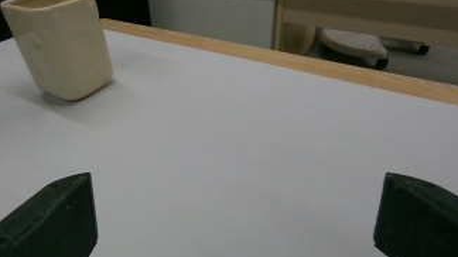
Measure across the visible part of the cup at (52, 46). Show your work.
Real span ≈ 9.6 cm
Opposite edges: (21, 55), (103, 33)
Apparent span = √((103 - 21)² + (55 - 33)²) = 85 px
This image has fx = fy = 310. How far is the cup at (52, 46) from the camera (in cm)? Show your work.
Distance from the camera = focal length · real span / apparent span = 310 · 9.6 / 85 = 35.0 cm
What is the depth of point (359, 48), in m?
1.623
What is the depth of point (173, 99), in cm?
36.6
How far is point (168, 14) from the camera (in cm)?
165.6
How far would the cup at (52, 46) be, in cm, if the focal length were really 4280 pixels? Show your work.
Distance from the camera = focal length · real span / apparent span = 4280 · 9.6 / 85 = 483.4 cm
